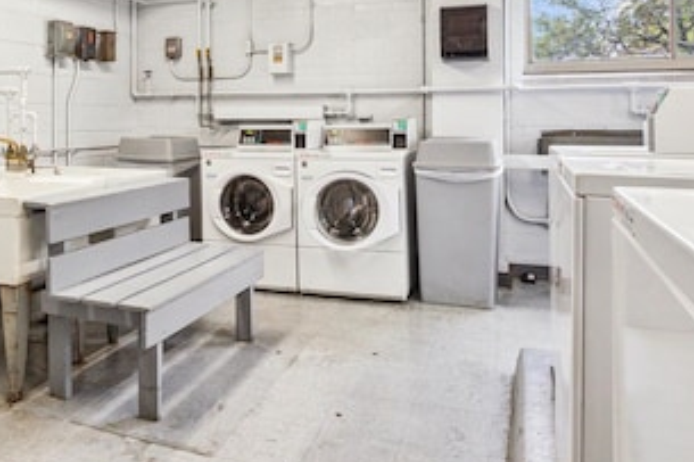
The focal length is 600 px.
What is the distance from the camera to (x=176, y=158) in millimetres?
4117

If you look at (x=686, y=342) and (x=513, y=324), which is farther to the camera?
(x=513, y=324)

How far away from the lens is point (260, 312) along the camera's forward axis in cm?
369

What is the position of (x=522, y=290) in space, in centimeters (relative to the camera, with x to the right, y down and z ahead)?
(116, 36, 433)

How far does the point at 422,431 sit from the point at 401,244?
1.57 metres

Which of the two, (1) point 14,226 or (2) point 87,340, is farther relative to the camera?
(2) point 87,340

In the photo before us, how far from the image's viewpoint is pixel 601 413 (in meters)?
1.26

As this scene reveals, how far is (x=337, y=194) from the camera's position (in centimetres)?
399

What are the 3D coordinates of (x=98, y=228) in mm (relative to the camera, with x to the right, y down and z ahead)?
(-1080, -17, 2499)

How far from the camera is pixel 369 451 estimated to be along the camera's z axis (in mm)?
2256

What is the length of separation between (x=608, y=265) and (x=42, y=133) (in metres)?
3.71

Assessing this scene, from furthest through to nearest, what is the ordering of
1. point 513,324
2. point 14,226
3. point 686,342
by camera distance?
point 513,324, point 14,226, point 686,342

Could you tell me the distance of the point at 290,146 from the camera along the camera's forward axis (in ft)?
13.2

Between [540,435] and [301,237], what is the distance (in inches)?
80.9

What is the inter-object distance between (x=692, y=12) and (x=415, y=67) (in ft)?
5.89

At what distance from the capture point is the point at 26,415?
7.69ft

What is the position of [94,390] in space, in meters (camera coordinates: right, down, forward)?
(-1.10, 0.67, 2.59)

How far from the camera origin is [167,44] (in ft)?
15.4

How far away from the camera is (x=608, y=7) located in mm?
4116

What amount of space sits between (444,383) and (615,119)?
7.59 feet

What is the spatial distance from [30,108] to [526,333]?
333 centimetres

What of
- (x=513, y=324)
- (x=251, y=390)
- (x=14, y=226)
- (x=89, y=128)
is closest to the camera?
(x=14, y=226)

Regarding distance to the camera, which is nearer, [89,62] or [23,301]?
[23,301]
